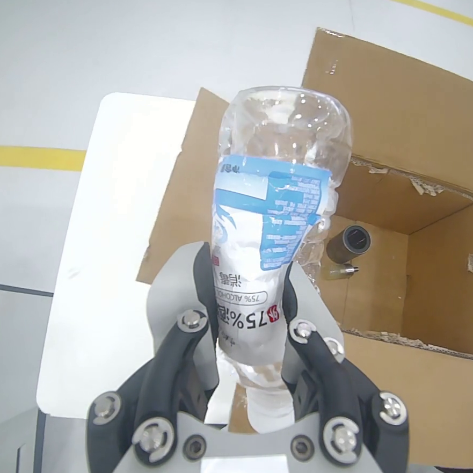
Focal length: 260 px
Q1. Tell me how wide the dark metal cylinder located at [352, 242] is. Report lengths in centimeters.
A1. 4.7

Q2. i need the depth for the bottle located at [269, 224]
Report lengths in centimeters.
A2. 9.3

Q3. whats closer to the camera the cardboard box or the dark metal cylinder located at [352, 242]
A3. cardboard box

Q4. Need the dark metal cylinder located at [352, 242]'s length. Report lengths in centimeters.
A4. 8.0

